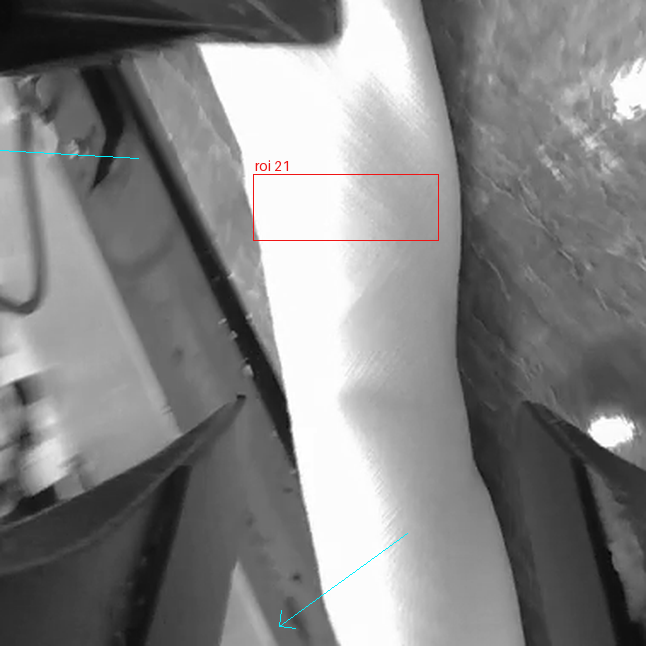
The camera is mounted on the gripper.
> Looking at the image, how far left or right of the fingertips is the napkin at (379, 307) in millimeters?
Left: 1 millimetre.
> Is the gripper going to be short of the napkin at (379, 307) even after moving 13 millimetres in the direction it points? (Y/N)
Y.
